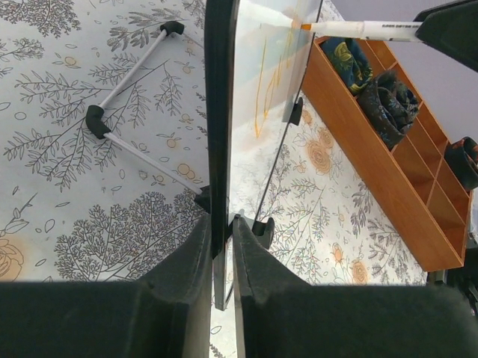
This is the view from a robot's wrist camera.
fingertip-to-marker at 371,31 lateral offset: 8.3 cm right
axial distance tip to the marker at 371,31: 10.2 cm
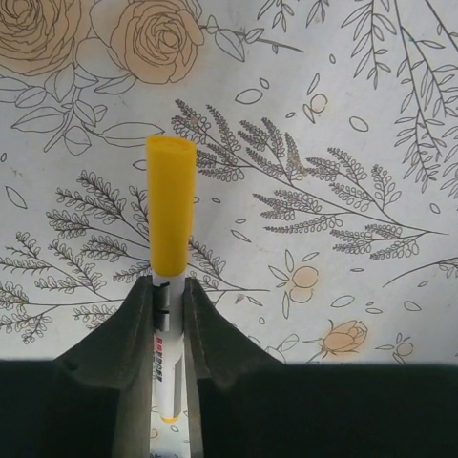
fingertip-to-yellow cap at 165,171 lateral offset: 0.1 cm left
